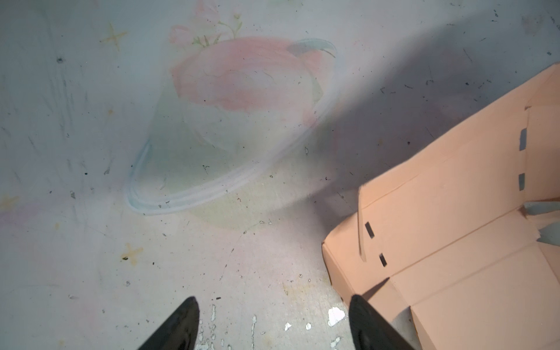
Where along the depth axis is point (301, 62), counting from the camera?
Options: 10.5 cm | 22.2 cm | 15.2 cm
22.2 cm
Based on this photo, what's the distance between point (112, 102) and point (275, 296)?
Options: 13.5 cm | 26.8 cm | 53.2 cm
26.8 cm
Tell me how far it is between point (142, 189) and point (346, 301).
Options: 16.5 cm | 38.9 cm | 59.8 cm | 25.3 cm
25.3 cm
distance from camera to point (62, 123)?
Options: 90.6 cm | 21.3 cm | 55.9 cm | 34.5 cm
21.3 cm
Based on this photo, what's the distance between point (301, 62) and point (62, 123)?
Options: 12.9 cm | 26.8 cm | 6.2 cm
26.8 cm
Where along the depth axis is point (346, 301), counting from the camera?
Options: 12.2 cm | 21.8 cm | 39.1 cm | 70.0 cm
21.8 cm
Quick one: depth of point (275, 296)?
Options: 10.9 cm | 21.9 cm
21.9 cm
